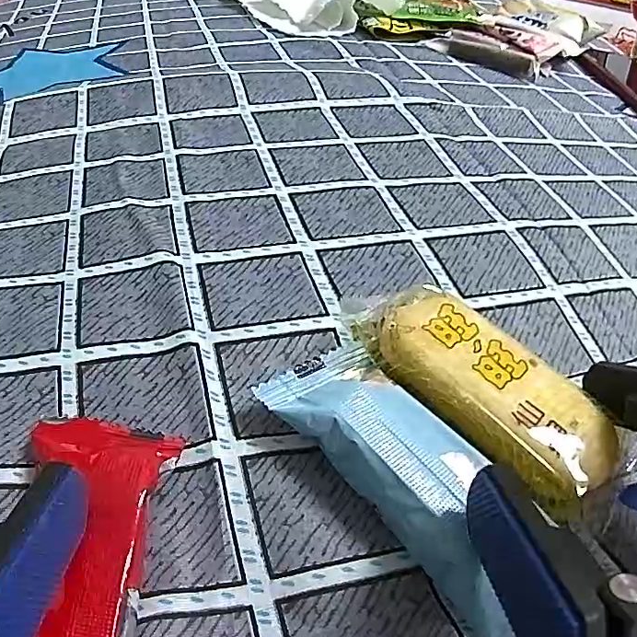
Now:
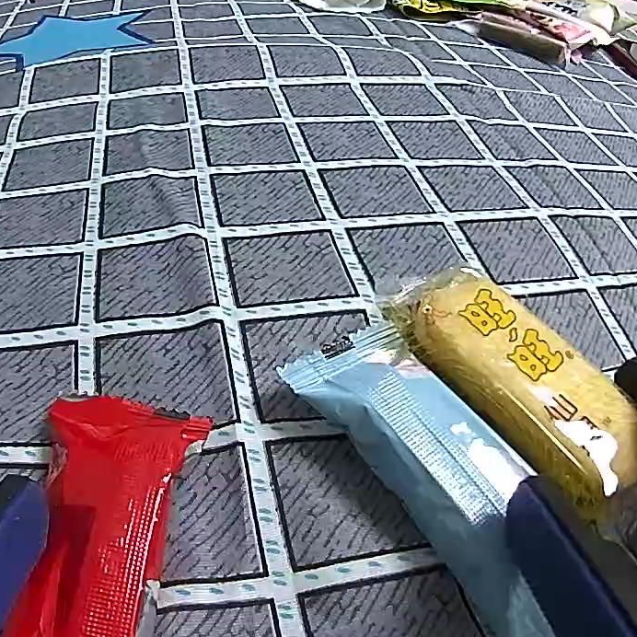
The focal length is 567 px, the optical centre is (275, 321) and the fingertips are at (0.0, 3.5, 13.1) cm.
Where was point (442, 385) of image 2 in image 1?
[409, 396]
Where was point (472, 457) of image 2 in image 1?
[440, 462]
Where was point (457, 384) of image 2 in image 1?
[423, 395]
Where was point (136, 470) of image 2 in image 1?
[116, 487]
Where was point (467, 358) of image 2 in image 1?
[432, 370]
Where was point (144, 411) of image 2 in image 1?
[121, 431]
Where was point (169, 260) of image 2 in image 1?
[146, 288]
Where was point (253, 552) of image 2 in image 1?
[231, 562]
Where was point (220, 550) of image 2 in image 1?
[200, 560]
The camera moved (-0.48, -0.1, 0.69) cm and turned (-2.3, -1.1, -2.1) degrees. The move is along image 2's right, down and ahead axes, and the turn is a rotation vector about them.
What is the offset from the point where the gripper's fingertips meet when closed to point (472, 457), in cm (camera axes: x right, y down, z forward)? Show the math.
Match in image 1: (440, 462)
Lens distortion: too large to triangulate
Estimated depth ≈ 11.7 cm
Right of the camera ≈ 4.3 cm
Down from the camera ≈ 3.0 cm
From the fingertips = (right, down, depth) - fingertips = (4.3, 3.0, 11.7) - (0.0, 3.5, 13.1) = (4.3, -0.5, -1.4) cm
Between the fingers? maybe
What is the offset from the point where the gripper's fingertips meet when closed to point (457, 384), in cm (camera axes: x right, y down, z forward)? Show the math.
Match in image 1: (423, 395)
Lens distortion: too large to triangulate
Estimated depth ≈ 13.8 cm
Right of the camera ≈ 4.6 cm
Down from the camera ≈ 1.6 cm
From the fingertips = (right, down, depth) - fingertips = (4.6, 1.6, 13.8) - (0.0, 3.5, 13.1) = (4.6, -1.9, 0.7) cm
Between the fingers? maybe
